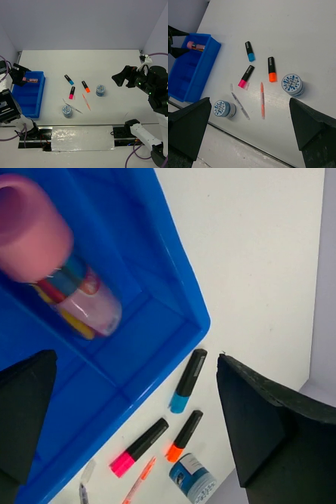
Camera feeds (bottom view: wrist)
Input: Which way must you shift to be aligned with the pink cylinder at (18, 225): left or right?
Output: I'd say left.
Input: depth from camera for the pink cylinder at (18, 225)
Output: About 5.9 inches.
